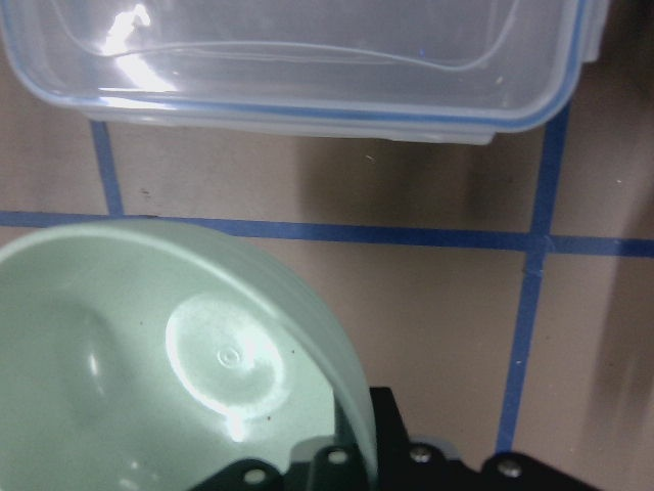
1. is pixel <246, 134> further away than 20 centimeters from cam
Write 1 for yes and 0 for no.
1
